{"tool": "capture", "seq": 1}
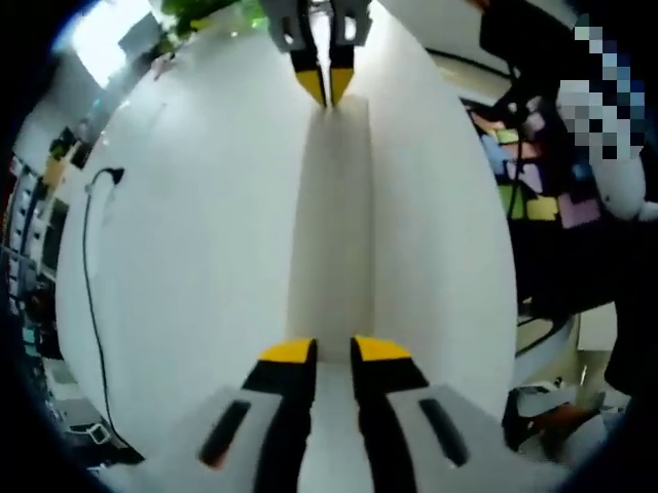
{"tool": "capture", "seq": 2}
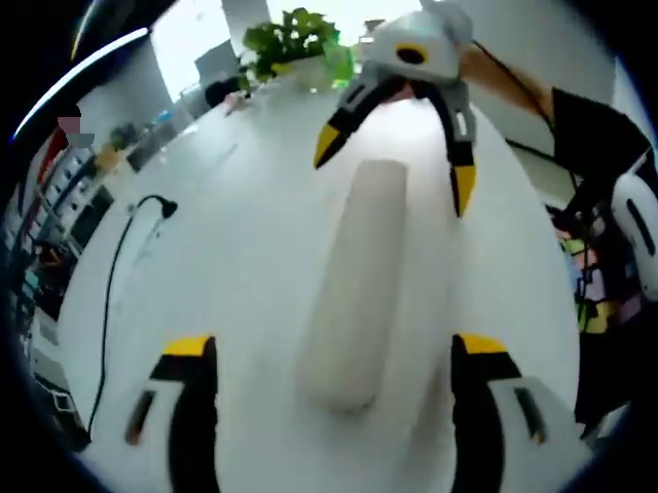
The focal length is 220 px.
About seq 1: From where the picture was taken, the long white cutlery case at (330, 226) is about 13.8 centimeters away.
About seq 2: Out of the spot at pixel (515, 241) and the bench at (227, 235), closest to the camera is the spot at pixel (515, 241).
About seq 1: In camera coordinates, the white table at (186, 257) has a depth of 17.9 centimeters.
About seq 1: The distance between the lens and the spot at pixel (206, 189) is 19.9 centimeters.
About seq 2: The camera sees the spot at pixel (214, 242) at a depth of 23.4 centimeters.
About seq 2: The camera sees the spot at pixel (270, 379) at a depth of 13.7 centimeters.
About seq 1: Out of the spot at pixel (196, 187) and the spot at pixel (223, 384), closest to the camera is the spot at pixel (223, 384).
